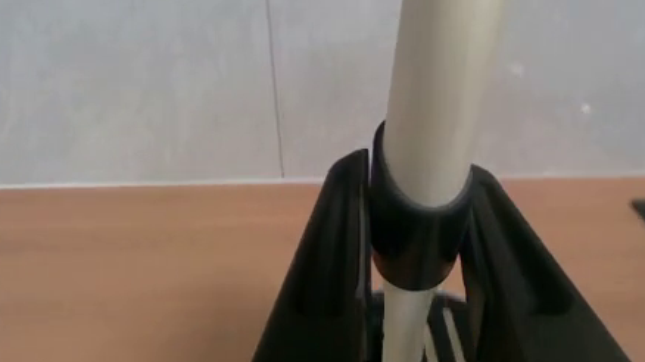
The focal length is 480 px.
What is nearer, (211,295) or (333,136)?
(211,295)

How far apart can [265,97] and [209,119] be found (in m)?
0.09

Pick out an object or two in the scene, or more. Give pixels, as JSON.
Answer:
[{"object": "knife", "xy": [445, 44]}]

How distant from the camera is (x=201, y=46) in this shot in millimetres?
640

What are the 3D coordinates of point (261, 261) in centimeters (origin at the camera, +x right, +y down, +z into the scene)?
(-7.1, 9.7, 58.3)

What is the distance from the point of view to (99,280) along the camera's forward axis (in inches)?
21.88

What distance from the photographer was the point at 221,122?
2.315ft

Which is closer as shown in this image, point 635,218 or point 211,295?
point 211,295

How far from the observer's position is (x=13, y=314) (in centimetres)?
51.6

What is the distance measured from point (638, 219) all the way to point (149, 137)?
72.7cm

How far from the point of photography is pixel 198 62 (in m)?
0.65

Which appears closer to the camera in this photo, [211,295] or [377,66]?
[211,295]

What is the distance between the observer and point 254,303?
526 millimetres

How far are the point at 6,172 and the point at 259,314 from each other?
477 millimetres

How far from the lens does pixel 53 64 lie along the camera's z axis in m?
0.66

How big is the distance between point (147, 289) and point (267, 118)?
284mm

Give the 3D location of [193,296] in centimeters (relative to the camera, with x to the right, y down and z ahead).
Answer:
(-13.8, 12.6, 53.6)

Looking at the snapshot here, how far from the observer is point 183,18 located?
61.9 centimetres
